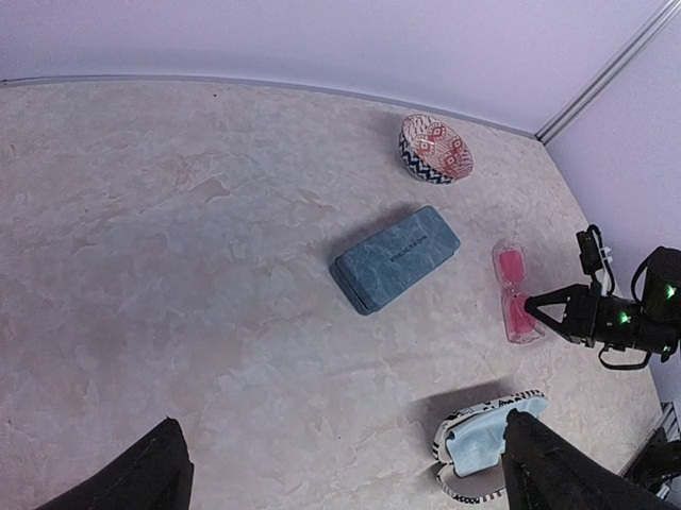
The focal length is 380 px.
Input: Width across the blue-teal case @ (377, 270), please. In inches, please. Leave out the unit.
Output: 2.6
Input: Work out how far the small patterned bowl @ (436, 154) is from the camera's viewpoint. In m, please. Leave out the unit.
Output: 0.545
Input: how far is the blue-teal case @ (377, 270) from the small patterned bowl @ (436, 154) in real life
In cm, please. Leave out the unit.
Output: 26.4
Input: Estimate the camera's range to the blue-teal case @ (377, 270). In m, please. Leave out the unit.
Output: 0.373
